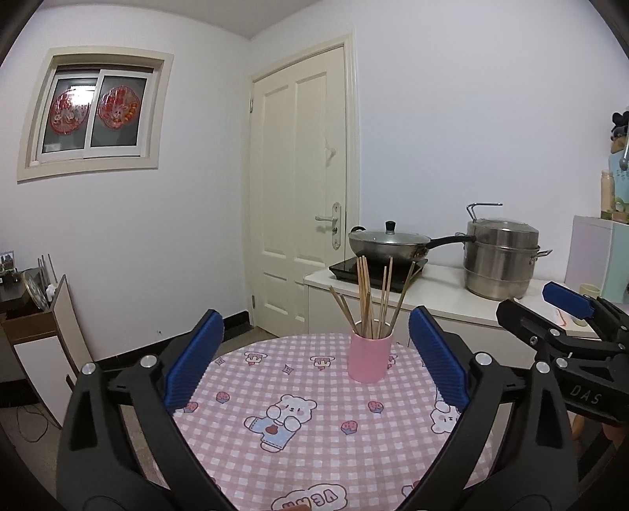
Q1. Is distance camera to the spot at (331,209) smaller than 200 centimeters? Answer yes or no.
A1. yes

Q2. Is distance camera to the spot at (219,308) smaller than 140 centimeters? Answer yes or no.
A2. no

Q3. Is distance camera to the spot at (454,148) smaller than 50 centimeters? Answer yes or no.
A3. no

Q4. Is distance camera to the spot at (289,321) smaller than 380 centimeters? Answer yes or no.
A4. yes

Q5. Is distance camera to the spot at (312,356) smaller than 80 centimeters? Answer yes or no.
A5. yes

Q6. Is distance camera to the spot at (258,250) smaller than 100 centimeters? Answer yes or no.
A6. no

